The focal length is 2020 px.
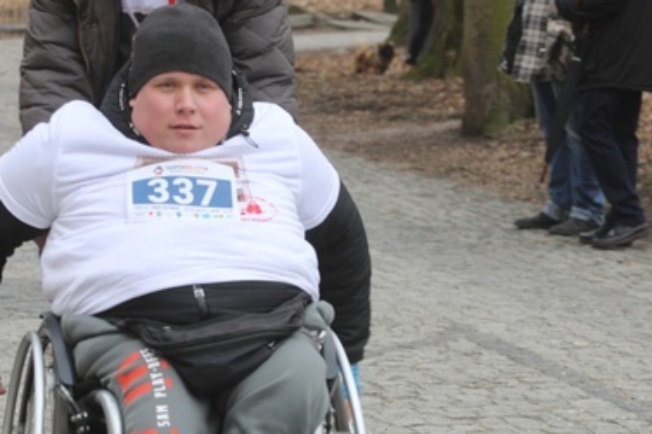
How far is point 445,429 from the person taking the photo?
6682 mm

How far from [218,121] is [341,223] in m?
0.42

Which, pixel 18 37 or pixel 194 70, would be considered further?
pixel 18 37

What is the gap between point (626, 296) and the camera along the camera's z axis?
30.8 feet

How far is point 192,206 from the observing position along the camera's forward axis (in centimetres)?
440

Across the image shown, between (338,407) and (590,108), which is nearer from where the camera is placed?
(338,407)

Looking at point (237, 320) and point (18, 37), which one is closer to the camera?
point (237, 320)

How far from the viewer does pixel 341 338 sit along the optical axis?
187 inches

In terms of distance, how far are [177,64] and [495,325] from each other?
14.2ft

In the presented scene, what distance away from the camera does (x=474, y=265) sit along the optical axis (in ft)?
33.7

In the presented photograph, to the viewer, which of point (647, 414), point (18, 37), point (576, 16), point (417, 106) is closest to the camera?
point (647, 414)

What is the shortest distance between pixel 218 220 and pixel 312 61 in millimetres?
20928

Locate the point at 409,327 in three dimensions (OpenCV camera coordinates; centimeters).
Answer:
(35, 46, 850)

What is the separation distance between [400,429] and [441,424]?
0.55ft

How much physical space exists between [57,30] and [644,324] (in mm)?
4169

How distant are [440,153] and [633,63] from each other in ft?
15.3

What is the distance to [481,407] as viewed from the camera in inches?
276

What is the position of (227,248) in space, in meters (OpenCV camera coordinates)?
(-0.21, 0.07, 4.33)

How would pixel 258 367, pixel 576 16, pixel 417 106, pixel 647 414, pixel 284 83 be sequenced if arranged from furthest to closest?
pixel 417 106
pixel 576 16
pixel 647 414
pixel 284 83
pixel 258 367

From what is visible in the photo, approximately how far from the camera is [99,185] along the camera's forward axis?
446cm

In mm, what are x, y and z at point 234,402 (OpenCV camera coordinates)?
(-188, 379, 4136)

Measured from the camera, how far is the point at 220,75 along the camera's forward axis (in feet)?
14.7

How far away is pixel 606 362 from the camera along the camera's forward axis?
25.7 ft
